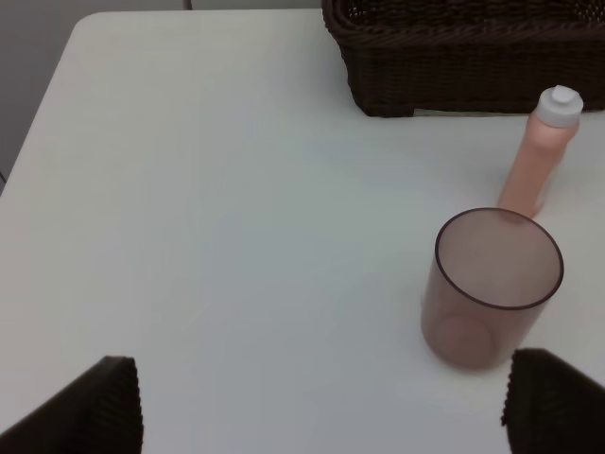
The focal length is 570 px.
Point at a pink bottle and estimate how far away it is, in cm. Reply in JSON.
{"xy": [541, 156], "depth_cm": 40.9}
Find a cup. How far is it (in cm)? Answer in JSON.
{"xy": [492, 284], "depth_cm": 38.7}
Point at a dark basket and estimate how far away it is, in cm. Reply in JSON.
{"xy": [474, 56], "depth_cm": 48.1}
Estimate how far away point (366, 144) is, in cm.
52.8
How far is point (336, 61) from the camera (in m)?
0.610
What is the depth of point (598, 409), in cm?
8.9
